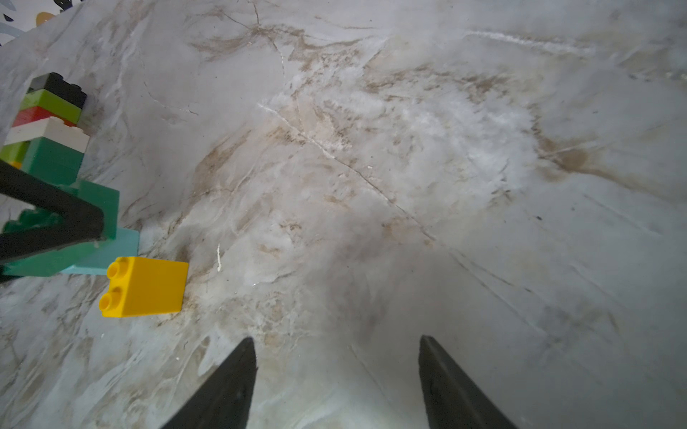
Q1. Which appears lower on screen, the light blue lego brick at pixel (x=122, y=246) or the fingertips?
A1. The fingertips are lower in the photo.

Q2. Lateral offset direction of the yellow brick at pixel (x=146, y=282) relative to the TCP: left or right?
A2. My answer: left.

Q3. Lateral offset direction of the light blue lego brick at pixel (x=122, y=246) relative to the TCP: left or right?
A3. My answer: left.

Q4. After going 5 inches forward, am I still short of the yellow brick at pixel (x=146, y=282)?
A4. no

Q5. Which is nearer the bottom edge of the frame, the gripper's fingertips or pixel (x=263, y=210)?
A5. The gripper's fingertips are closer to the bottom edge than pixel (x=263, y=210).

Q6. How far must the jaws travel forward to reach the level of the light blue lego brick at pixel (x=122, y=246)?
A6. About 8.7 centimetres, forward only.

